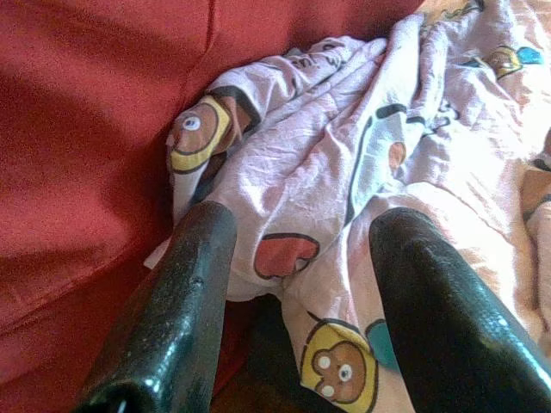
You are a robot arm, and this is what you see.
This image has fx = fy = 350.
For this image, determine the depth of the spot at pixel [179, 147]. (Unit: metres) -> 0.237 metres
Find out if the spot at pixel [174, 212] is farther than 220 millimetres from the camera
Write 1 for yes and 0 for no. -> 1
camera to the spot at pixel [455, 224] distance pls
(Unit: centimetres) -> 30.7 centimetres
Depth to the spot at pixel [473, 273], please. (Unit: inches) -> 2.7 inches
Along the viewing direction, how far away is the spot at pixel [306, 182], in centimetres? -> 28.4 centimetres
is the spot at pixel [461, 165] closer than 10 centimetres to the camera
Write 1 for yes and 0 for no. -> 0
